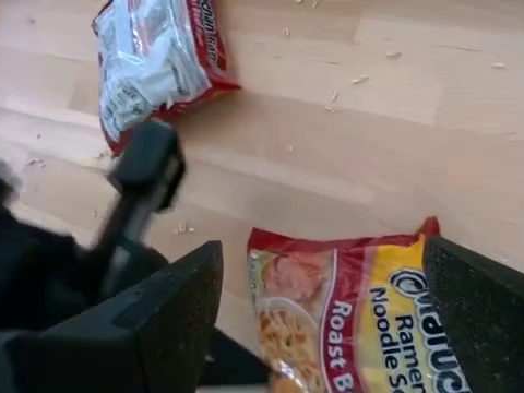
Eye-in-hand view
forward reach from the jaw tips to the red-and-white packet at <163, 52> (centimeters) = 16.6
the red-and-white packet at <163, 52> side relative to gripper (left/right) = left
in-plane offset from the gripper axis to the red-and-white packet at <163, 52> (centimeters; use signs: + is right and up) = [-9.9, 6.4]
